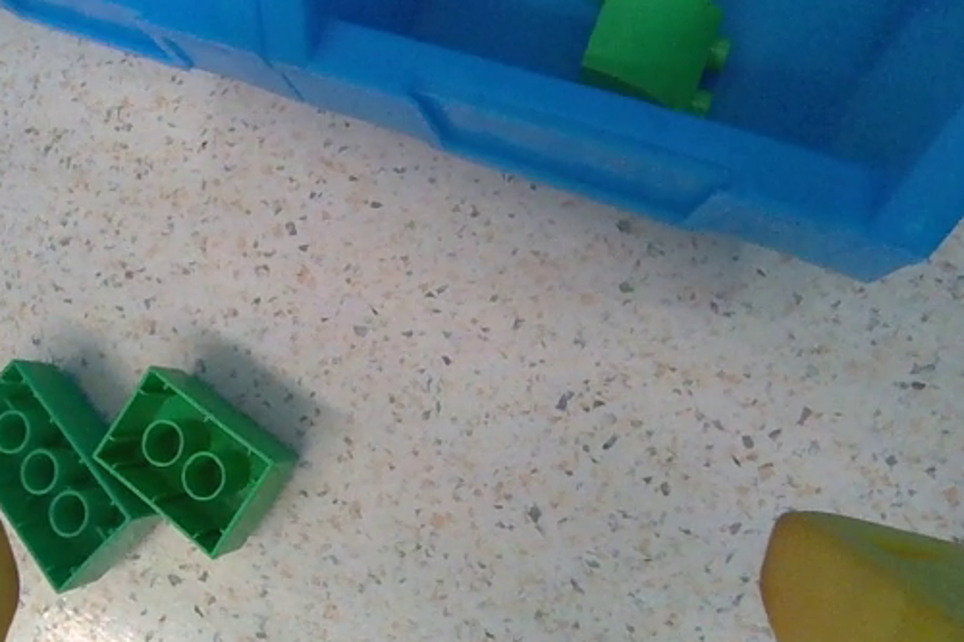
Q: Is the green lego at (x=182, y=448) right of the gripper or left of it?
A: Left
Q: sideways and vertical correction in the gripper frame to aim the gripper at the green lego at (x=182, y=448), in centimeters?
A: Left by 6 centimeters / down by 7 centimeters
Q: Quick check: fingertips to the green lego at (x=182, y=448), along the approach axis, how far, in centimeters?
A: Approximately 10 centimeters
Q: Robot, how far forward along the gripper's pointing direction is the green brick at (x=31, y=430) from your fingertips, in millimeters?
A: Approximately 112 millimeters
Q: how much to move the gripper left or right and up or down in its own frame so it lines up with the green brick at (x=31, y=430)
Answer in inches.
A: Left by 4 inches / down by 3 inches
